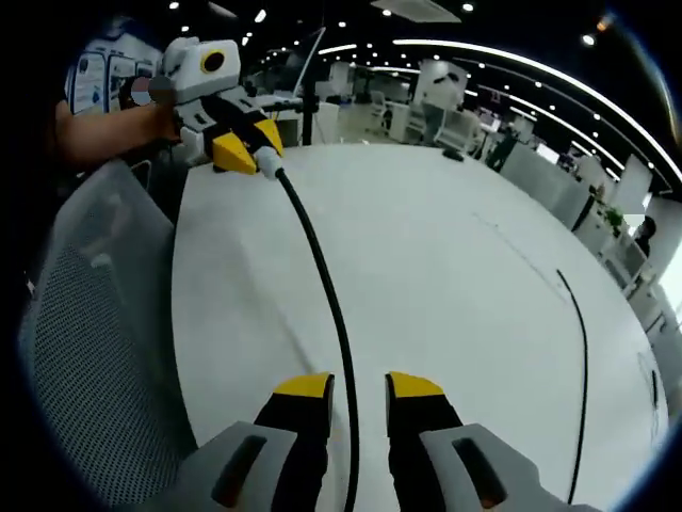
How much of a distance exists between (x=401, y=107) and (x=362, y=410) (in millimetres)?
4596

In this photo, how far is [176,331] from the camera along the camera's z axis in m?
0.18

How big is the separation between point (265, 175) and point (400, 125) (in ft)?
14.61

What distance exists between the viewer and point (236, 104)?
16.9 cm

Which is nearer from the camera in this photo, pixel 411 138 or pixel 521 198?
pixel 521 198

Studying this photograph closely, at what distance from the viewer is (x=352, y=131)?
3940 mm

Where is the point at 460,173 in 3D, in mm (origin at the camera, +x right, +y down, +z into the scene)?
(388, -315, 669)

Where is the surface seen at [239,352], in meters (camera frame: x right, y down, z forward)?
(-0.101, 0.081, 0.180)

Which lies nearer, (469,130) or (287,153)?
(287,153)

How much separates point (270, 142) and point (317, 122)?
1.94 m

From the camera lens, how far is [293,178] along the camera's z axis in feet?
1.45

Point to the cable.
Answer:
[320, 267]

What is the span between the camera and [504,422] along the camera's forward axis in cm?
14.5

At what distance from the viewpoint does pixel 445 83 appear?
7.733 feet

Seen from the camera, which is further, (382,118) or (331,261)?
(382,118)

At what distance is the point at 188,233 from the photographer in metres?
0.29

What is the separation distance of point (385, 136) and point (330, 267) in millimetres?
4653

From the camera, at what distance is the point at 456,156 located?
795 millimetres
